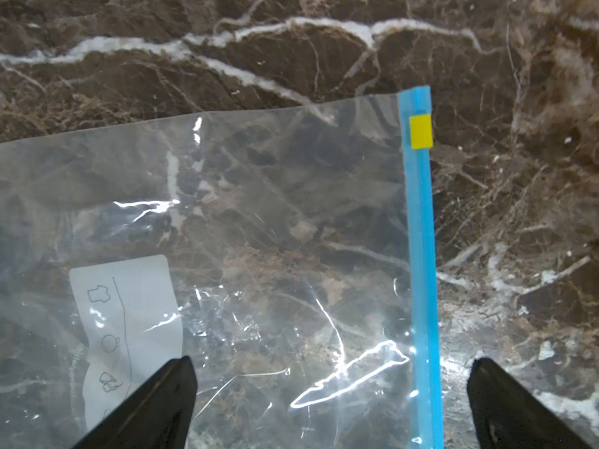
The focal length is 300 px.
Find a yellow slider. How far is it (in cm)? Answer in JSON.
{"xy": [420, 130], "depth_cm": 13.3}
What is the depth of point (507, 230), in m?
0.164
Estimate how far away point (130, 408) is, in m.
0.072
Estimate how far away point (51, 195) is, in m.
0.162
